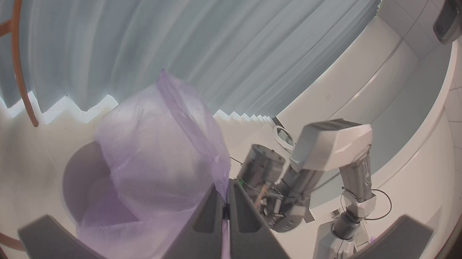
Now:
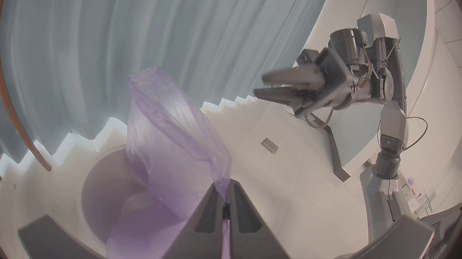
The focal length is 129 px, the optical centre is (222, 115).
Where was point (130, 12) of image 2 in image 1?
[159, 5]
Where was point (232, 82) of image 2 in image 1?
[233, 97]
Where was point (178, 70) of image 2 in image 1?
[186, 73]
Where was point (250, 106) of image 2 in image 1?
[243, 124]
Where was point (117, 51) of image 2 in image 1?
[135, 37]
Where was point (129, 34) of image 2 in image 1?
[151, 25]
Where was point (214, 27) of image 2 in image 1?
[234, 43]
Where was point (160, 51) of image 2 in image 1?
[175, 50]
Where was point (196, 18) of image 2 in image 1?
[220, 31]
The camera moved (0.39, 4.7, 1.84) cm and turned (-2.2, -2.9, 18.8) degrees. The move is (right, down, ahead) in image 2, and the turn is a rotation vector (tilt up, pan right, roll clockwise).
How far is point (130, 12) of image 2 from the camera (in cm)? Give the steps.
Match in image 1: (159, 5)
Lens distortion: too large to triangulate
Estimated depth ≈ 27.6 cm
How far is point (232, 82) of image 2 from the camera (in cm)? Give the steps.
Match in image 1: (233, 97)
Lens distortion: small
Without the rotation = (233, 97) rotated by (2.2, 2.9, -18.8) degrees = (232, 88)
Disparity in y = 88 - 82 = 6 px, too small to triangulate
Estimated depth ≈ 93.3 cm
